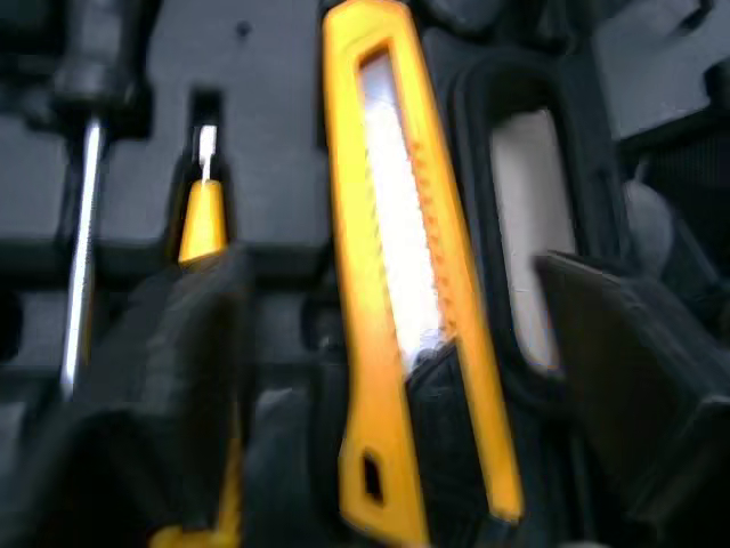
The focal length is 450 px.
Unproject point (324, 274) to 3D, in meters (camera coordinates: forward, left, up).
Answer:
(0.113, 0.010, -0.001)

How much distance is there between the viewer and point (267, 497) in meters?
0.092

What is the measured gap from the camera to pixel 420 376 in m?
0.095

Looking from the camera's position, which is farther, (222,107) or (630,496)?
(222,107)

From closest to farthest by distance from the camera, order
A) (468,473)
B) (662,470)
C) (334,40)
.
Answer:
1. (662,470)
2. (468,473)
3. (334,40)

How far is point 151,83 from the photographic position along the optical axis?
108 mm

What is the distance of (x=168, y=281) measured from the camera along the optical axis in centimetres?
7.2

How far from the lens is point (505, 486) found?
9.0 centimetres

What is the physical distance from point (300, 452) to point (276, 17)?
0.359 feet

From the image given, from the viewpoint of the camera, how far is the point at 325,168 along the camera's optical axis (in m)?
0.111

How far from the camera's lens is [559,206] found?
129mm

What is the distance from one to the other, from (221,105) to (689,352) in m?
0.108

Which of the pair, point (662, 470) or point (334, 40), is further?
point (334, 40)

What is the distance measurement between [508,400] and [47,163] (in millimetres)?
120

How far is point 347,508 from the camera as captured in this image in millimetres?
90

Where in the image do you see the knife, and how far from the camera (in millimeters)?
(399, 228), 105 millimeters

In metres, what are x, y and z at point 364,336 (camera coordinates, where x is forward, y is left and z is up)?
(0.096, 0.000, -0.014)
